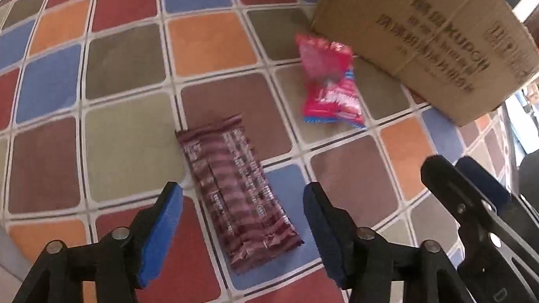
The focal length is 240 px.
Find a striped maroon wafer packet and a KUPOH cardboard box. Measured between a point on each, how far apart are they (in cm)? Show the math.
Striped maroon wafer packet: at (255, 231), depth: about 13.3 cm
KUPOH cardboard box: at (411, 6), depth: about 14.3 cm
Difference in the image plane: about 20.3 cm
Depth difference = 14.3 - 13.3 = 1.0 cm
Total distance = sqrt(difference in the image plane^2 + depth difference^2) = sqrt(20.3^2 + 1.0^2) = 20.3 cm
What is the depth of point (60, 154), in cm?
13.6
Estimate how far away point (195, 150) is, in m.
0.149
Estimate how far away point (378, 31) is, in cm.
18.1
